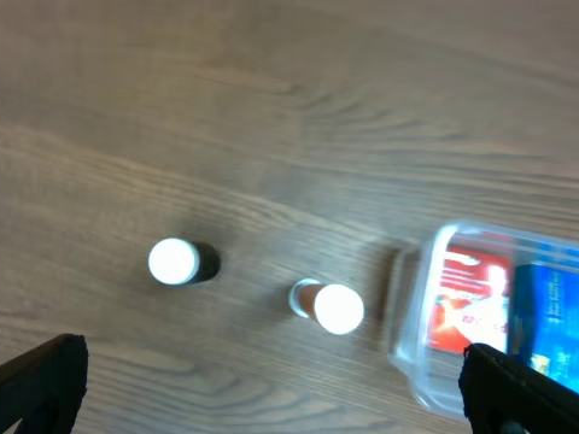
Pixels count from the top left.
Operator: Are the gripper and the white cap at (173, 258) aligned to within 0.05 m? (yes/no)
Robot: No
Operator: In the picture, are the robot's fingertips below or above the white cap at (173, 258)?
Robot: The robot's fingertips appear below the white cap at (173, 258) in the picture.
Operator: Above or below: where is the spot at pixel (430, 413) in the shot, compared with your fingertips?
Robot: In the shot, the spot at pixel (430, 413) is below the fingertips.
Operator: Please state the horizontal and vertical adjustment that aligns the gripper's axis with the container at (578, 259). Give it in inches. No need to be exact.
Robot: The alignment correction needed for the container at (578, 259) in the tool frame is 10 in to the right and 4 in down.
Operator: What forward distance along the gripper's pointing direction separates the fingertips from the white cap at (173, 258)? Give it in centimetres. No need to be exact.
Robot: The white cap at (173, 258): 14 cm.
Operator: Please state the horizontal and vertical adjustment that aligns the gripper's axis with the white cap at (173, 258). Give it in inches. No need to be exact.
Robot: The alignment correction needed for the white cap at (173, 258) in the tool frame is 2 in to the left and 2 in down.
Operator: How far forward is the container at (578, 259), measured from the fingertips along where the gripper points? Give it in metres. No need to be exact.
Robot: 0.21 m or so.
